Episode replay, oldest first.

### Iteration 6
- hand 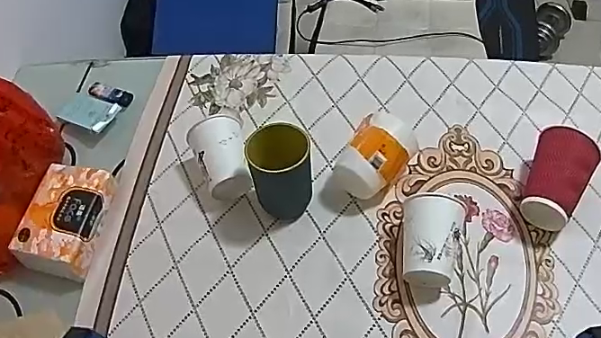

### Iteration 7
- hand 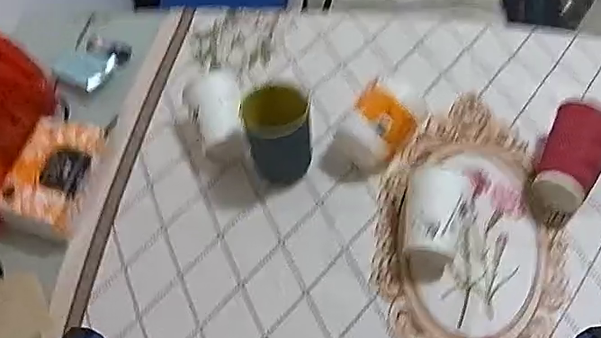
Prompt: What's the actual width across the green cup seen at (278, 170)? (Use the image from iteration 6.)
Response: 6.8 centimetres

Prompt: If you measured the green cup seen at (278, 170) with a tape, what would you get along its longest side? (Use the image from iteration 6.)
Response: 11.9 centimetres

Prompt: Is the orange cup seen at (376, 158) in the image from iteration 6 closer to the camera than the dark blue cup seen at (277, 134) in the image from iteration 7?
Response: no

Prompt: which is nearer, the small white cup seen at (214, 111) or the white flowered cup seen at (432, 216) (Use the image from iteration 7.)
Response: the white flowered cup

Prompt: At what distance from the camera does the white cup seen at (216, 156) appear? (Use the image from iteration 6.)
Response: 66.2 centimetres

